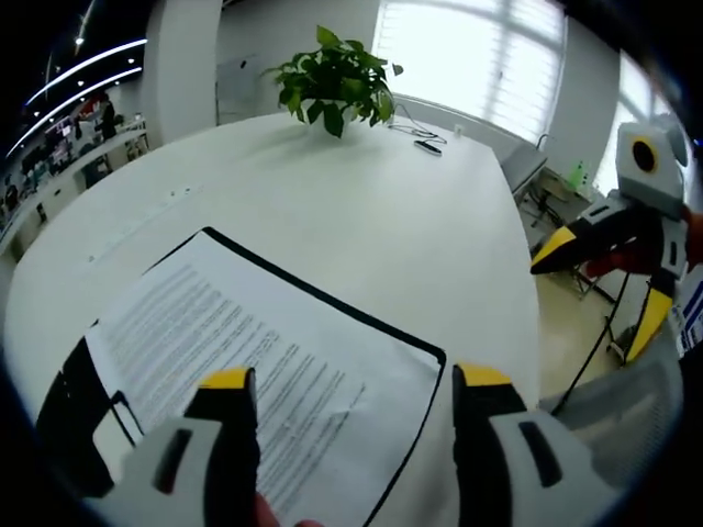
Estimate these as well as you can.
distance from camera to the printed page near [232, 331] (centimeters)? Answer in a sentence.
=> I'd estimate 16.5 centimeters.
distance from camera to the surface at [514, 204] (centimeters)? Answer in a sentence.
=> I'd estimate 50.1 centimeters.
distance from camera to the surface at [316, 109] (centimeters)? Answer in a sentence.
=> I'd estimate 52.3 centimeters.
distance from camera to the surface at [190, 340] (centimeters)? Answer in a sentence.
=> I'd estimate 14.9 centimeters.
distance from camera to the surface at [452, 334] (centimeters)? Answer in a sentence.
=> I'd estimate 20.2 centimeters.
